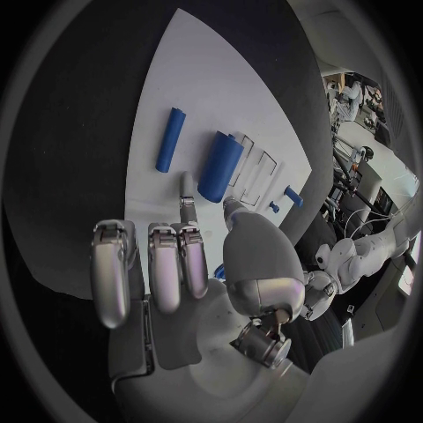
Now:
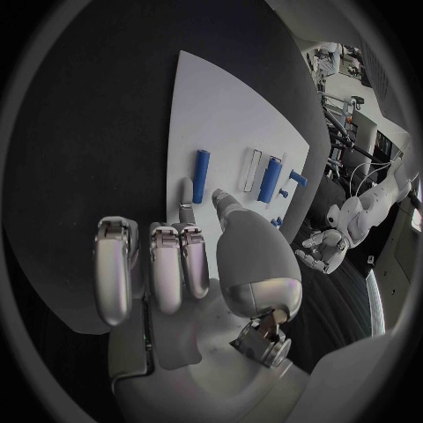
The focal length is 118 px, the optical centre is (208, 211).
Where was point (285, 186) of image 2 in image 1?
[278, 201]
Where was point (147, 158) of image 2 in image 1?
[118, 102]
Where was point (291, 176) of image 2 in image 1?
[286, 192]
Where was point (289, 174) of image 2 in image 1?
[284, 188]
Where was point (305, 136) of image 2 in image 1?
[309, 156]
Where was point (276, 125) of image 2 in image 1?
[278, 124]
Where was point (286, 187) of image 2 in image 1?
[279, 202]
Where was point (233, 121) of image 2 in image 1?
[225, 94]
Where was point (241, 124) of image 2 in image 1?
[235, 102]
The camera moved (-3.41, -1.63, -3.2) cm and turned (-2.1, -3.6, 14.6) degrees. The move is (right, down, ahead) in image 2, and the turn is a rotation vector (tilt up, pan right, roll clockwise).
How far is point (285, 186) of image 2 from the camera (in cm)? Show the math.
In image 1: (278, 201)
Lens distortion: too large to triangulate
Depth ≈ 25.9 cm
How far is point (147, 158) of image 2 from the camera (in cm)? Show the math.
In image 1: (118, 102)
Lens distortion: too large to triangulate
Depth ≈ 10.8 cm
